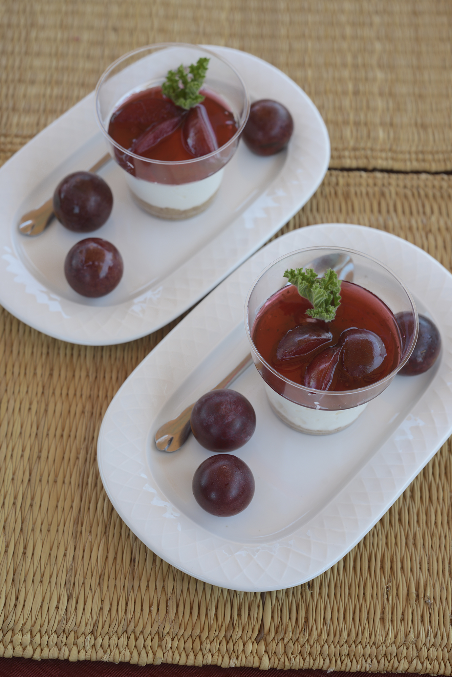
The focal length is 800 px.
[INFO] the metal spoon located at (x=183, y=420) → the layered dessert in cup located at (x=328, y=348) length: 7.9 cm.
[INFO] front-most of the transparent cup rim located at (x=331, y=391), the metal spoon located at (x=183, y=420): The transparent cup rim.
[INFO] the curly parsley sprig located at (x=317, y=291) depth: 32.0 cm.
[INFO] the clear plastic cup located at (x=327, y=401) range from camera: 32.6 cm.
